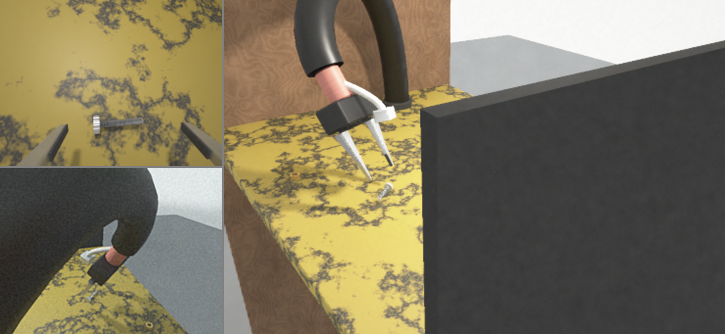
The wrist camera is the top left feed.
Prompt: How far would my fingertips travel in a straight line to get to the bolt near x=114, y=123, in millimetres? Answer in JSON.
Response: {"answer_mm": 41}

